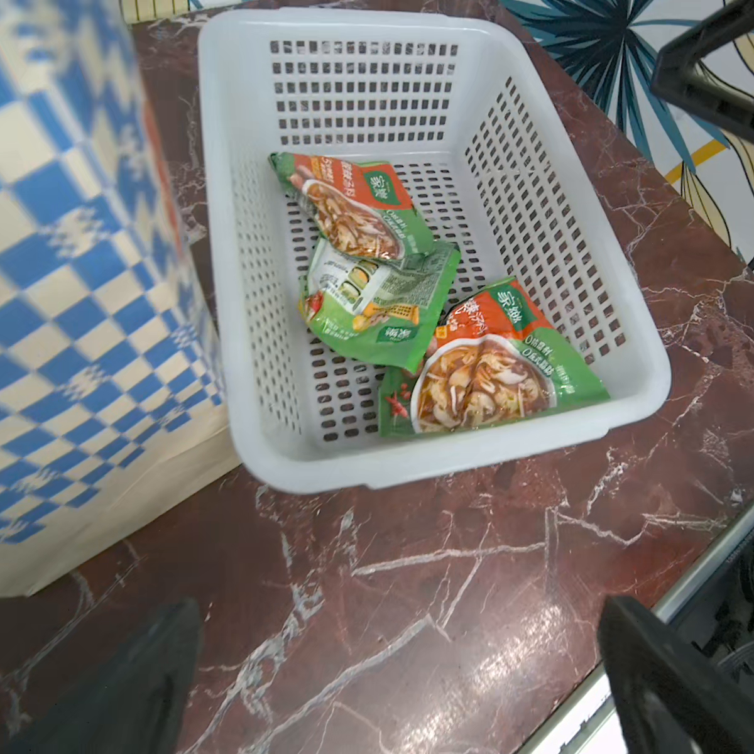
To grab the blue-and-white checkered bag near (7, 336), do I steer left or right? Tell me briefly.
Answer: Going by the photo, left.
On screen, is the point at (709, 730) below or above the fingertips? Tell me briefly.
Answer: The point at (709, 730) appears below the fingertips in the photo.
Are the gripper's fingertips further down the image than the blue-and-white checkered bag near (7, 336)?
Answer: Yes.
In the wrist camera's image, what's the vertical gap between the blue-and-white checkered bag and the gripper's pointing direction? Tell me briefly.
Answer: Should be 4.8 centimetres up.
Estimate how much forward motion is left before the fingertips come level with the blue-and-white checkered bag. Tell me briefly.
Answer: 3.6 centimetres more.
